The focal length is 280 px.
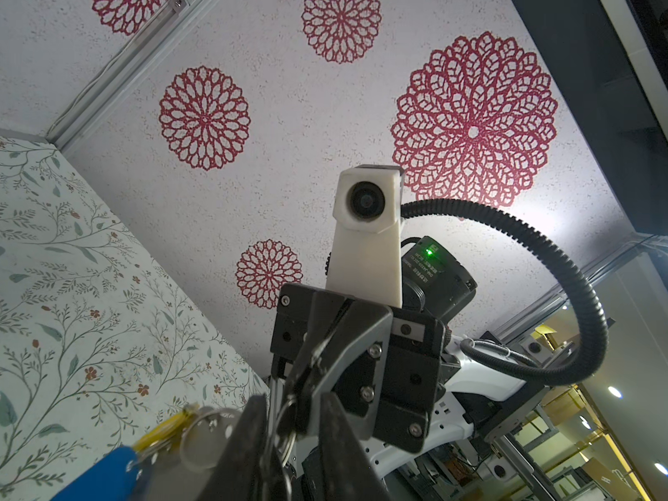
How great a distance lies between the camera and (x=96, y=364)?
326mm

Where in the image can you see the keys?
(110, 470)

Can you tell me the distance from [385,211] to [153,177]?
2.138 feet

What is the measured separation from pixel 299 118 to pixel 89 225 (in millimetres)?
477

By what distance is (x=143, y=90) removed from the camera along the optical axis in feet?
1.864

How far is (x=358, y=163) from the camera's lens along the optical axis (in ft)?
2.234

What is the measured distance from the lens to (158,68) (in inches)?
22.27

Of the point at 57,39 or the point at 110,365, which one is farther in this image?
the point at 57,39

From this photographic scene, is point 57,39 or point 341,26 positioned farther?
point 341,26

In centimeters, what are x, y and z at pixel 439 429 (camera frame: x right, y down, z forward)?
(15.3, 25.2, 45.3)

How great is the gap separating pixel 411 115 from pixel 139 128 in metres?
0.625

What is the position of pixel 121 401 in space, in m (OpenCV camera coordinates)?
(-0.276, 0.184, 0.329)

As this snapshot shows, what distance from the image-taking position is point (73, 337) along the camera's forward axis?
318 mm

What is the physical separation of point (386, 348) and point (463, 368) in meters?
0.265

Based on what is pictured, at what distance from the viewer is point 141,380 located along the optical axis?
14.70 inches

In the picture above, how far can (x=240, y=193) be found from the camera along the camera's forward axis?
2.131 feet

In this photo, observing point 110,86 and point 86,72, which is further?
point 110,86

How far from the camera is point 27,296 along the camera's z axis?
29.5cm
